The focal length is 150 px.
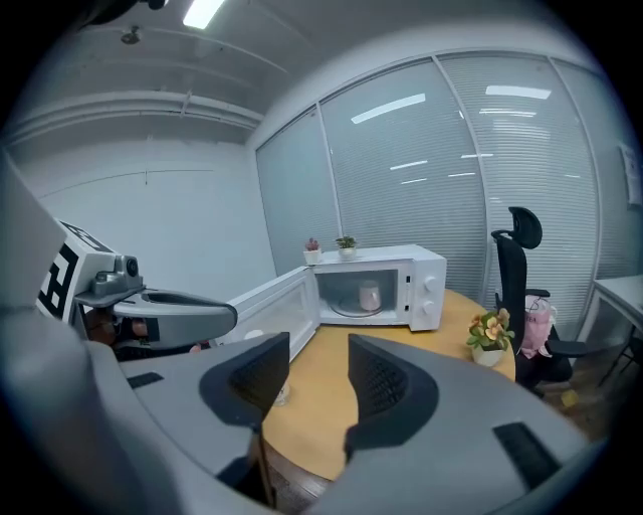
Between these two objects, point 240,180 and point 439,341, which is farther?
point 240,180

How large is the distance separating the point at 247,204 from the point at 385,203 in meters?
1.676

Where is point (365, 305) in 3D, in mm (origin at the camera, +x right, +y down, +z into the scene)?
(169, 172, 537)

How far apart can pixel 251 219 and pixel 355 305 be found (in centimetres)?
178.3

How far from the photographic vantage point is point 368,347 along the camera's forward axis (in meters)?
0.087

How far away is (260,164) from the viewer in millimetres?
1745

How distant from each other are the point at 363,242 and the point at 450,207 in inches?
27.05

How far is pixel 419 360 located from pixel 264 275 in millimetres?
2073

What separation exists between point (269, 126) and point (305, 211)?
1.273 metres

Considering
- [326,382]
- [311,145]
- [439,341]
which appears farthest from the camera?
[311,145]

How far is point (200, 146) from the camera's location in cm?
136.8

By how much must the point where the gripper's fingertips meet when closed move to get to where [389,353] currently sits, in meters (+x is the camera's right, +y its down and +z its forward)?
(0.047, 0.002, -0.032)

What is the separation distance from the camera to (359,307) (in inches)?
23.22

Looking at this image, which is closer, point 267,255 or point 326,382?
point 326,382

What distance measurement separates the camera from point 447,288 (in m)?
0.887

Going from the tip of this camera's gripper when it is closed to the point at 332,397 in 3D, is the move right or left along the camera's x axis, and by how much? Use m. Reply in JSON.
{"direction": "right", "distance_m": 0.036}

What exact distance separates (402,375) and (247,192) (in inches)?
88.76

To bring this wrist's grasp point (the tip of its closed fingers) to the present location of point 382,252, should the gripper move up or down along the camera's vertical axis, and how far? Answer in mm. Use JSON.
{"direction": "up", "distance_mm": 75}

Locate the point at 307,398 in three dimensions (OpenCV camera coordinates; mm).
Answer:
(-28, 336, 287)

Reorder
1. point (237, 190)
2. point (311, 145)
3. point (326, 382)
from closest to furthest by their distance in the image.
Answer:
point (326, 382) < point (311, 145) < point (237, 190)

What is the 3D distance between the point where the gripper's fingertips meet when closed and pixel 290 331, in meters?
0.372

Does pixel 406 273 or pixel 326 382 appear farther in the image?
pixel 406 273

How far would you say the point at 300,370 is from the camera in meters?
0.375

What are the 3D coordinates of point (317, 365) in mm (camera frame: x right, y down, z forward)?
(-5, 311, 389)

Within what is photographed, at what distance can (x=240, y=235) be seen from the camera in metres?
1.771

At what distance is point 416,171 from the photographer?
84.5 cm

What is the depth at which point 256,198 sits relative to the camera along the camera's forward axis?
188.7 centimetres
